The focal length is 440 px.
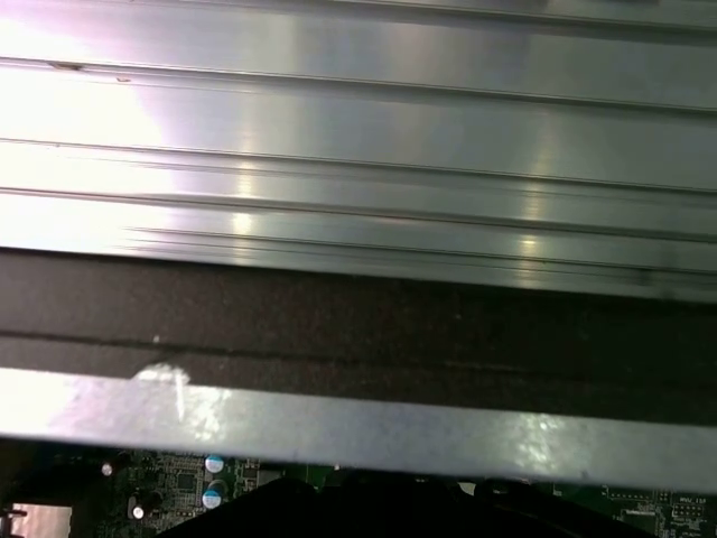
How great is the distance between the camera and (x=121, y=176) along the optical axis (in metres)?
0.208

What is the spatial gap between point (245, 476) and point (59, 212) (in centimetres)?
15.2

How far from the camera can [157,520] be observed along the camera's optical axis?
190 millimetres

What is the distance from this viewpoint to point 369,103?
203 millimetres

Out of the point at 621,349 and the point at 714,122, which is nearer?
the point at 621,349

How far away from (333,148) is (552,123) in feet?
0.330

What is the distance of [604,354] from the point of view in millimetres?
42

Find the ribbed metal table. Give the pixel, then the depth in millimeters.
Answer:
[359, 135], 204 millimeters

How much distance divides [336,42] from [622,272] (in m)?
0.167

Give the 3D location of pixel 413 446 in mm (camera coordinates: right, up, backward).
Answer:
(5, -17, -43)

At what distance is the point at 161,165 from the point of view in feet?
0.680

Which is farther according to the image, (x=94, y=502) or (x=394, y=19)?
(x=394, y=19)

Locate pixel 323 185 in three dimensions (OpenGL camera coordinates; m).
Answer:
(-0.016, 0.042, -0.208)

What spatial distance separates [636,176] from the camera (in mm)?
197

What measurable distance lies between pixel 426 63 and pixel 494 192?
2.62 inches

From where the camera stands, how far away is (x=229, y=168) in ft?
0.680

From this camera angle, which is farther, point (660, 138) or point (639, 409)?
point (660, 138)

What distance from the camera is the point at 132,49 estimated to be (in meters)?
0.203
